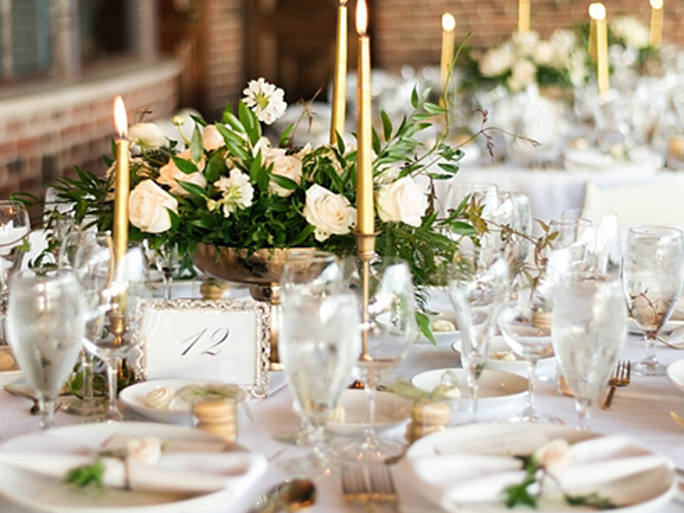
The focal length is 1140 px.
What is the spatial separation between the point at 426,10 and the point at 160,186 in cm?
616

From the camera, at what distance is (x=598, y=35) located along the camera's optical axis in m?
2.67

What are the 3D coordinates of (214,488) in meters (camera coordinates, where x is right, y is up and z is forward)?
(-0.13, -0.24, 1.17)

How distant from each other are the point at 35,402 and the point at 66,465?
1.11 feet

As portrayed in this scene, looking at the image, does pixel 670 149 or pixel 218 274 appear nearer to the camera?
pixel 218 274

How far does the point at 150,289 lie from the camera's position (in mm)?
1539

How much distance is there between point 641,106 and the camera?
3999 millimetres

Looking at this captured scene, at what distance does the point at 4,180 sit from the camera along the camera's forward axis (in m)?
4.10

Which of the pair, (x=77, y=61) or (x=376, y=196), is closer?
(x=376, y=196)

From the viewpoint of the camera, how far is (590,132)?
4.60m

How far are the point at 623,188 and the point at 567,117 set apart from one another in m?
2.01

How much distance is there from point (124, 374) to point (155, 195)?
0.27m

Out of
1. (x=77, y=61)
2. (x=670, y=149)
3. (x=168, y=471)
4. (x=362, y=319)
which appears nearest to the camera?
(x=168, y=471)

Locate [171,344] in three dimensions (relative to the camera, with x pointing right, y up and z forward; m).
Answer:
(-0.23, -0.12, 1.56)

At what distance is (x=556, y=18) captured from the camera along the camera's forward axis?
7.37 meters

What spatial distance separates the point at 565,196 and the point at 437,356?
6.18 ft

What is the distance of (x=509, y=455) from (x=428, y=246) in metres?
0.45

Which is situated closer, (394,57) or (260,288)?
(260,288)

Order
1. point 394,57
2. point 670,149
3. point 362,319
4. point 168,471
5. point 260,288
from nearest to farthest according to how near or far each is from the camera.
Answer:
point 168,471
point 362,319
point 260,288
point 670,149
point 394,57

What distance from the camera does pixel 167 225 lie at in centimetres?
157

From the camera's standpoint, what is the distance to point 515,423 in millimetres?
1369

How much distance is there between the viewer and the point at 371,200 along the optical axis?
1.48 meters

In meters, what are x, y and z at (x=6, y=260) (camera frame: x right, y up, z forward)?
(-0.51, -0.01, 1.72)
